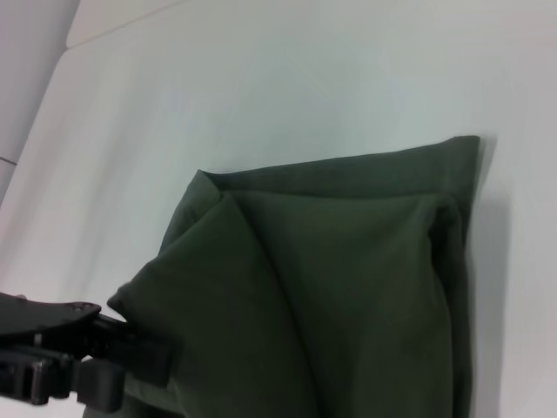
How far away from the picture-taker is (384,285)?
0.990ft

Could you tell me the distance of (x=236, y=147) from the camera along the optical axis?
0.444 metres

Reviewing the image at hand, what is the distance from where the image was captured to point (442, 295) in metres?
0.275

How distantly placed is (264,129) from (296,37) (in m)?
0.083

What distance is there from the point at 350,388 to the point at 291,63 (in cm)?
25.9

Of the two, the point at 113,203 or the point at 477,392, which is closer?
the point at 477,392

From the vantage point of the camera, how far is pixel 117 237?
53.8 cm

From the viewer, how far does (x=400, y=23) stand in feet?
1.191

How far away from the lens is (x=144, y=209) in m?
0.515

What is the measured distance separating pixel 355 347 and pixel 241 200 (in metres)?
0.151

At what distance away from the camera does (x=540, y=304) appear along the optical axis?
0.803 feet

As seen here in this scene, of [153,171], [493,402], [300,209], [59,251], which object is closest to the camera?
[493,402]

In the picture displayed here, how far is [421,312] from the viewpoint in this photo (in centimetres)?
28.0

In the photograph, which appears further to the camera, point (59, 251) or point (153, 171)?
point (59, 251)

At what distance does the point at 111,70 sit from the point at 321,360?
52.5cm

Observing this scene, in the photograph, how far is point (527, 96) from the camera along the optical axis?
11.13 inches

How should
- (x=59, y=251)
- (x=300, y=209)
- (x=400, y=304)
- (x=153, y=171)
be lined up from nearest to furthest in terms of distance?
(x=400, y=304)
(x=300, y=209)
(x=153, y=171)
(x=59, y=251)

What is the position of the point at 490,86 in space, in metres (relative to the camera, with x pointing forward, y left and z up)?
(0.300, -0.117, 0.070)

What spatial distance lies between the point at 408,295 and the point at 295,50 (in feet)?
0.775

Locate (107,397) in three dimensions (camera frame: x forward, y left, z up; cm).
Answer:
(24.0, 7.9, -8.4)

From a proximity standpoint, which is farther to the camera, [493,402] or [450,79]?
[450,79]

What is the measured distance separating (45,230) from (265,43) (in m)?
0.392

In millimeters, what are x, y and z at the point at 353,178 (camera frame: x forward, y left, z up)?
(345, -46, 22)
